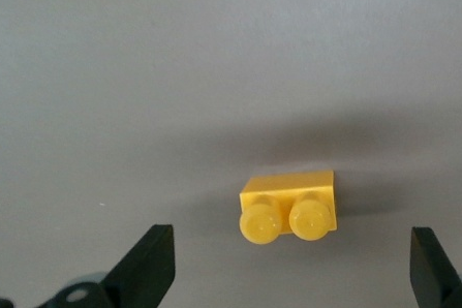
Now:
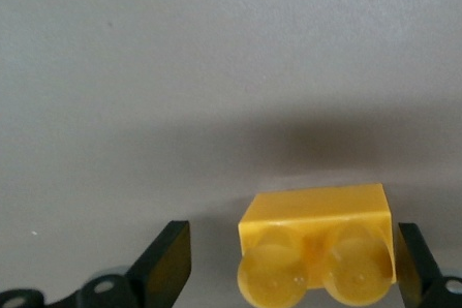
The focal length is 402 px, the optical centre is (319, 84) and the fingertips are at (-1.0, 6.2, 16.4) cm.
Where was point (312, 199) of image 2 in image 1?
[287, 180]
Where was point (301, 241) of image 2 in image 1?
[278, 203]
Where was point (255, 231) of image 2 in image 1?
[250, 197]
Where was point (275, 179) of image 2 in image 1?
[264, 167]
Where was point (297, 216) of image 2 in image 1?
[275, 189]
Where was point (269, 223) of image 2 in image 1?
[258, 193]
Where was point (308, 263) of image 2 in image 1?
[281, 215]
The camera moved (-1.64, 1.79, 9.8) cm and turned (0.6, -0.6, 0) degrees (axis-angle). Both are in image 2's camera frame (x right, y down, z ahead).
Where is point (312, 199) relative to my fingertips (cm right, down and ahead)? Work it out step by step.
Match in image 1: (287, 180)
Lens distortion: small
Without the rotation = (287, 180) rotated by (-0.6, 0.6, 0) degrees = (291, 184)
Disparity in x = 291 − 312 = -21 px
Pixels from centre = 291 − 319 = -28 px
Depth = (focal length × move right − pixels from centre × move ahead) ÷ disparity = (402 × (-1.64) − (-28) × 9.8) ÷ (-21) = (-659.28 − (-274.4)) ÷ (-21) = -384.88 ÷ (-21) = 18.3 cm
Right of the camera = (x − centre x) × depth ÷ focal length = (312 − 319) × 18.3 ÷ 402 = -0.3 cm
Down from the camera = (y − centre y) × depth ÷ focal length = (199 − 84) × 18.3 ÷ 402 = 5.2 cm
From the fingertips = (right, down, depth) − fingertips = (-0.3, 5.2, 18.3) − (-1.0, 6.2, 16.4) = (0.7, -1.0, 1.9) cm
Between the fingers? no
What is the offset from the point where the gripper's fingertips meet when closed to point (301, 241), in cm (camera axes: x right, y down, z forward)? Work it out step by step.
Match in image 1: (278, 203)
Lens distortion: small
Without the rotation = (278, 203) rotated by (-0.6, 0.6, 0) degrees = (282, 207)
Disparity in y = 207 − 241 = -34 px
Pixels from centre = 207 − 84 = 123 px
Depth = (focal length × move down − pixels from centre × move ahead) ÷ disparity = (402 × 1.79 − 123 × 9.8) ÷ (-34) = (719.58 − 1205.4) ÷ (-34) = -485.82 ÷ (-34) = 14.3 cm
Right of the camera = (x − centre x) × depth ÷ focal length = (301 − 319) × 14.3 ÷ 402 = -0.6 cm
Down from the camera = (y − centre y) × depth ÷ focal length = (241 − 84) × 14.3 ÷ 402 = 5.6 cm
From the fingertips = (right, down, depth) − fingertips = (-0.6, 5.6, 14.3) − (-1.0, 6.2, 16.4) = (0.4, -0.6, -2.1) cm
Between the fingers? yes
